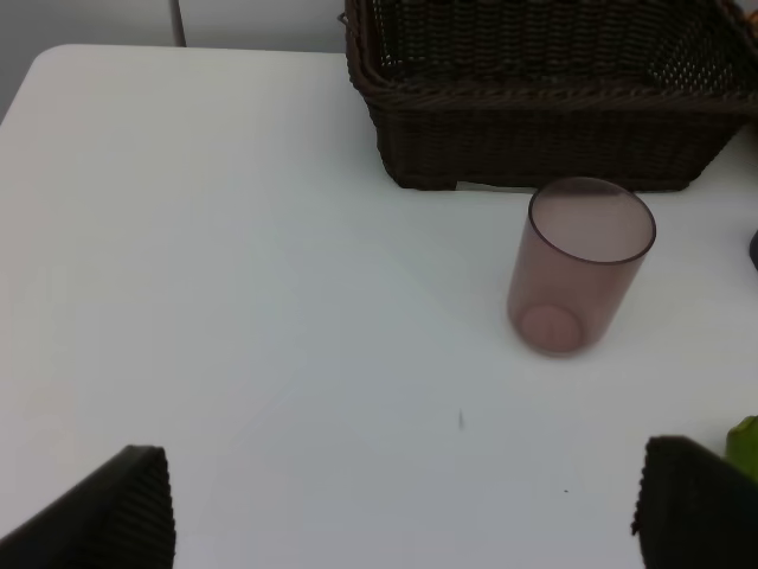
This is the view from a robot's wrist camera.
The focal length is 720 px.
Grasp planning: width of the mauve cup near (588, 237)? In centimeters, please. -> roughly 6.4 cm
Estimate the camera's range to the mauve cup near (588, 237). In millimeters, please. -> It's roughly 424 mm from the lens.
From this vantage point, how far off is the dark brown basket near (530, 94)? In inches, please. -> Estimated at 18.1 in.
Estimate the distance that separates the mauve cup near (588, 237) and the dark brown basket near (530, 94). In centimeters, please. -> It's about 10.4 cm.
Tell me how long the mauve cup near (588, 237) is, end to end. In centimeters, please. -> About 10.4 cm, I think.
